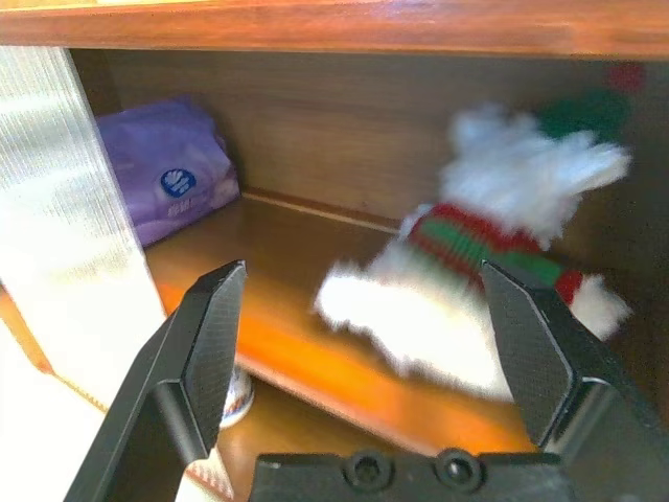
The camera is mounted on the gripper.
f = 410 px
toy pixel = x=460, y=238
